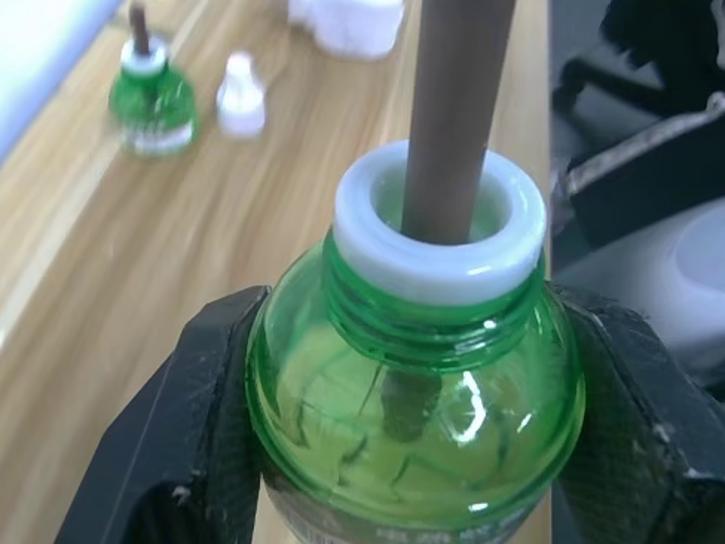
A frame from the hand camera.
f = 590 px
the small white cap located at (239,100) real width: 2.4 centimetres
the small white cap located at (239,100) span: 4.4 centimetres
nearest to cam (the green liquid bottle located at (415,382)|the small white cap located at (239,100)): The green liquid bottle
